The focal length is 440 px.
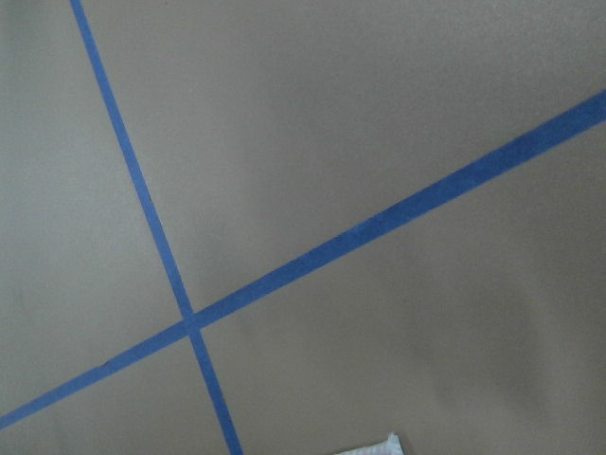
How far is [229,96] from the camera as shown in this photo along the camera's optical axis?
252 mm

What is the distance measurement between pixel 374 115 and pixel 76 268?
0.251 meters

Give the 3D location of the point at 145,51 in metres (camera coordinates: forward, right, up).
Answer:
(0.287, -0.104, 0.115)

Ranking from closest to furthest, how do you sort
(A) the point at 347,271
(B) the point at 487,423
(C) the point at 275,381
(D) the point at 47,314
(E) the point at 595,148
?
(E) the point at 595,148
(B) the point at 487,423
(A) the point at 347,271
(C) the point at 275,381
(D) the point at 47,314

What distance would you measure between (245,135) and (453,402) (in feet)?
0.561

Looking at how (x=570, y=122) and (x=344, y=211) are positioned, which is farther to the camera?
(x=344, y=211)

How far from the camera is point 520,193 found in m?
0.177

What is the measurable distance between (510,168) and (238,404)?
0.190 metres

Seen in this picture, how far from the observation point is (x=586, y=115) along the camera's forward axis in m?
0.165

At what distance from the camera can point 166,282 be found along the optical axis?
0.915ft

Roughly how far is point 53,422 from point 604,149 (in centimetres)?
40.3

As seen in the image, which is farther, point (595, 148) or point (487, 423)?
point (487, 423)

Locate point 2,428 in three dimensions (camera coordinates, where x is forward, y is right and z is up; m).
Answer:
(0.383, -0.266, -0.179)

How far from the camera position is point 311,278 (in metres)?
0.226

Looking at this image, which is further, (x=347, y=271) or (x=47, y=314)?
(x=47, y=314)

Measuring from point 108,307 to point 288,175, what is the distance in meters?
0.172

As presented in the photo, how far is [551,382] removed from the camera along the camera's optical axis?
0.565ft

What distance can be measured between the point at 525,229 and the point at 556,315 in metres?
0.035

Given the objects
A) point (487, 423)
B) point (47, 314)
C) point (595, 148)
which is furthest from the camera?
point (47, 314)

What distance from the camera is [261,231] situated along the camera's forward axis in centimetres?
24.1

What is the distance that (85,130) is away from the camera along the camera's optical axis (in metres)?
0.320

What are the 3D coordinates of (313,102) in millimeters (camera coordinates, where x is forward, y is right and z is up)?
(225, 5, 63)

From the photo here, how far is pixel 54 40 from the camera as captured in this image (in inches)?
13.35
